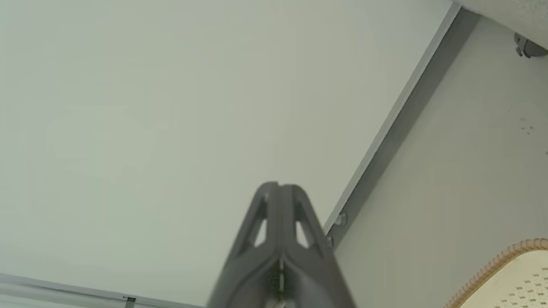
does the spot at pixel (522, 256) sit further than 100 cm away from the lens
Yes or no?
No.
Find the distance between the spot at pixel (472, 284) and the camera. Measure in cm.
Approximately 44.4 cm.
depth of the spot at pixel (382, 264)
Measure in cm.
Approximately 85.7 cm.
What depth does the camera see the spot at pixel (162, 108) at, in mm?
Approximately 790 mm.
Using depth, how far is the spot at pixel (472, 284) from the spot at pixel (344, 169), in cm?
Approximately 48.7 cm.
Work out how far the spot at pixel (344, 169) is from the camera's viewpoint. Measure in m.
Approximately 0.915 m.
